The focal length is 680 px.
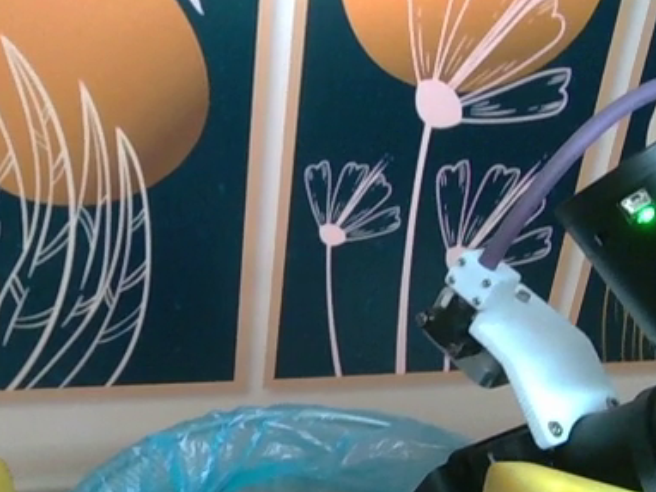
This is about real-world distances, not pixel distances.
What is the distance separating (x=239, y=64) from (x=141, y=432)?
393 millimetres

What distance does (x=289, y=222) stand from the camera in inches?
26.25

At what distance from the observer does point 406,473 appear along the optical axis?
37.5cm

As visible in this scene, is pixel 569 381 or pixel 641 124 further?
pixel 641 124

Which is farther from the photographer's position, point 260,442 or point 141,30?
point 141,30

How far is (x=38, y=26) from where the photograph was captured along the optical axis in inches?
21.07

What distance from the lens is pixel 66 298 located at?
24.67 inches

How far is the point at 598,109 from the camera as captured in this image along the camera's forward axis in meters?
0.719

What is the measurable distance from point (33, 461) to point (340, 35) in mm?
528

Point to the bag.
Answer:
(277, 449)

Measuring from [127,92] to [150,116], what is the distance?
28mm

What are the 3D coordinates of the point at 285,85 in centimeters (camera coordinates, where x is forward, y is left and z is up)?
(61.6, 3.9, 14.5)

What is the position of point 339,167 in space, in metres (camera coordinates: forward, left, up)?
(0.661, -0.009, 0.075)

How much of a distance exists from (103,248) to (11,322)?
0.117 m

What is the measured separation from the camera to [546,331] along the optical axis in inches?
11.08

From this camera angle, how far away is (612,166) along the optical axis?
0.750m

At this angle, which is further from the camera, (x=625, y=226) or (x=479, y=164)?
(x=479, y=164)

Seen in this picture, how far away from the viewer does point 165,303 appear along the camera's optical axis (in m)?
0.659
